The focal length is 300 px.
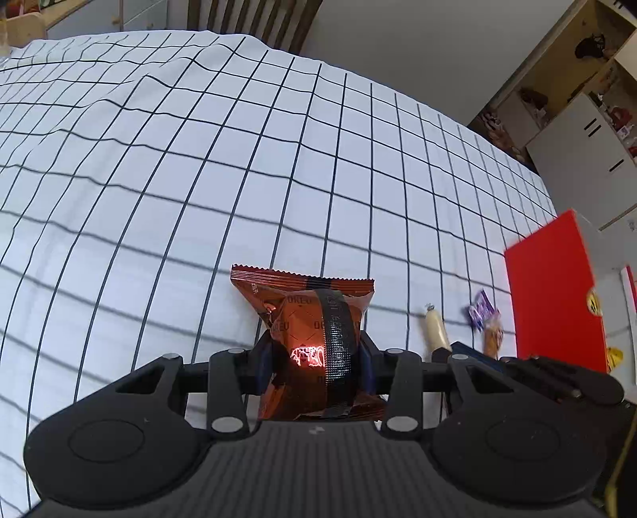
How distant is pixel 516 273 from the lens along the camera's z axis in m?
0.283

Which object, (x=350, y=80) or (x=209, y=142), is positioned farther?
(x=350, y=80)

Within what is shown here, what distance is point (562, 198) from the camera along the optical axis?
5.073 ft

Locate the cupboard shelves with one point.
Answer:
[589,80]

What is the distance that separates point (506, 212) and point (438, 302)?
8.28 inches

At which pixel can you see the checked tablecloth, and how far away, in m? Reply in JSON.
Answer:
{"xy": [199, 179], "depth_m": 0.220}

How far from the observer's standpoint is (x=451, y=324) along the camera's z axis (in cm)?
24.1

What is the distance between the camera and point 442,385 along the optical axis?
0.086 m

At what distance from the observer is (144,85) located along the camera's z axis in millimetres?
236

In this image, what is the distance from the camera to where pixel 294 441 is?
0.056m

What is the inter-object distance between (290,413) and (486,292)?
0.801ft

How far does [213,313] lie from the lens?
18.6 centimetres

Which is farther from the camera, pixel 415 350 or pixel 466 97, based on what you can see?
pixel 466 97

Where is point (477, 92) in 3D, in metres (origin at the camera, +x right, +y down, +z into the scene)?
(0.650, -0.693, 0.915)

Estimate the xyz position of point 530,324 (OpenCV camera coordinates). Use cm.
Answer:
(22.5, 6.1, 24.9)

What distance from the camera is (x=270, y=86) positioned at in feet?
0.957

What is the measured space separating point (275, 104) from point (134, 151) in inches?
6.00

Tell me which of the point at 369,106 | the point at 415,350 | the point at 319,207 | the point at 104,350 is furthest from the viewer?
the point at 369,106

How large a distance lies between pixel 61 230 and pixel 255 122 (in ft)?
0.661
